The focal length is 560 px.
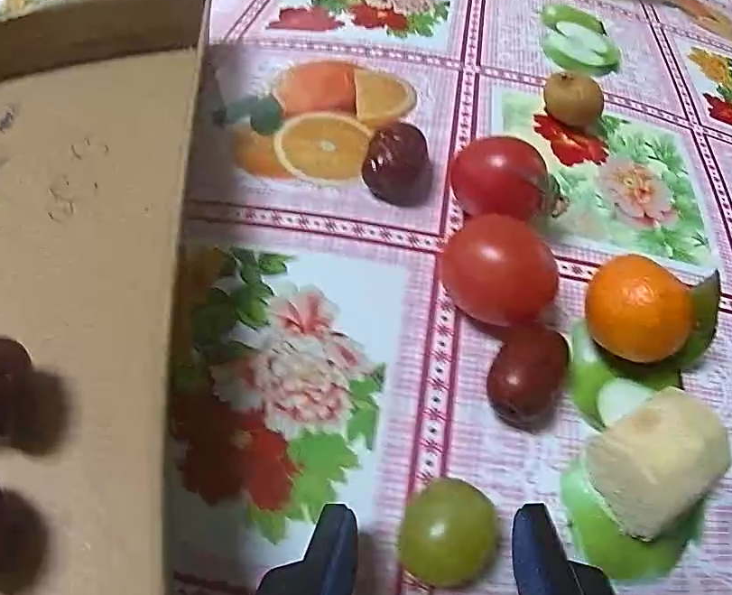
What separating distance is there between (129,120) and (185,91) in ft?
0.096

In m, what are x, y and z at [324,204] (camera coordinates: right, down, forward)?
(-0.015, -0.033, 0.193)

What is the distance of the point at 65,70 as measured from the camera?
0.240 meters

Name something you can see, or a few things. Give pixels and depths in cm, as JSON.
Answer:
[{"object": "big pale chunk", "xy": [658, 462], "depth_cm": 11.5}, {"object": "kiwi-like fruit", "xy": [574, 98], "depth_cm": 21.6}, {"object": "cardboard tray", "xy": [8, 218], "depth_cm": 17.8}, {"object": "green grape-like fruit", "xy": [448, 532], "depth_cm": 11.3}]

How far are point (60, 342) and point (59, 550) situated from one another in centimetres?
6.1

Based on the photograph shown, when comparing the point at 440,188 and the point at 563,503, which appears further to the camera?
the point at 440,188

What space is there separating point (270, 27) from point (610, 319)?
23.0 centimetres

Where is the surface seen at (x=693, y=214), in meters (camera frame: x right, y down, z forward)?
(0.136, -0.039, 0.204)

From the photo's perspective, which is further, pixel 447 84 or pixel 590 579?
pixel 447 84

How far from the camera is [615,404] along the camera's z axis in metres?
0.152

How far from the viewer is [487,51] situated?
266 millimetres

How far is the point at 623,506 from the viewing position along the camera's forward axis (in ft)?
0.401

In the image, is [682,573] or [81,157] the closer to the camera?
[682,573]

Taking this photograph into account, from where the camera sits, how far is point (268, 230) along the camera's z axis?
185 mm

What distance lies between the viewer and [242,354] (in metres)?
0.157

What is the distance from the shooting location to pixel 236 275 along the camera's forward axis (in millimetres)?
173

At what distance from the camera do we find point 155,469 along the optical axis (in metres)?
0.096

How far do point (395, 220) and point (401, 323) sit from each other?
0.138ft
